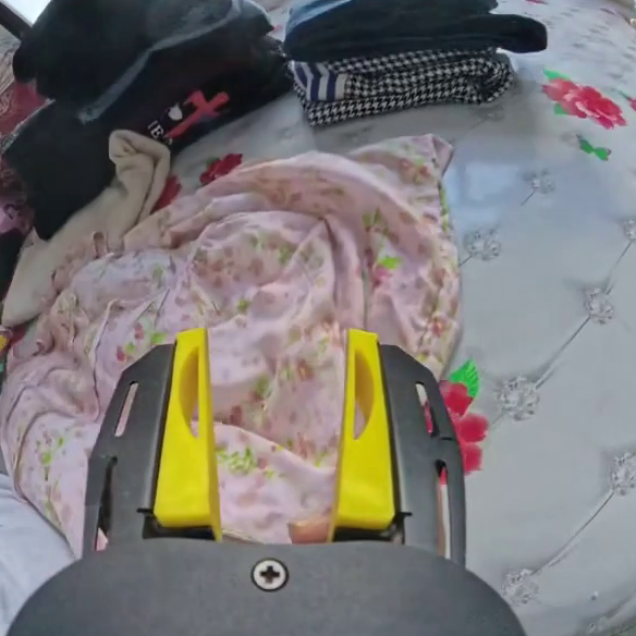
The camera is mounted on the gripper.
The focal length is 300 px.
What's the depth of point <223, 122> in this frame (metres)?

approximately 0.574 m

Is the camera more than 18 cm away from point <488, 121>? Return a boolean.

true

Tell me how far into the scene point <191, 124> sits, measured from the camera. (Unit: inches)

approximately 21.8 in

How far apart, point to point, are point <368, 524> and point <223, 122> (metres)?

approximately 0.730 m

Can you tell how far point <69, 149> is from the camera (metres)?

approximately 0.499 m

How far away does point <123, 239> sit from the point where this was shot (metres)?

approximately 0.492 m

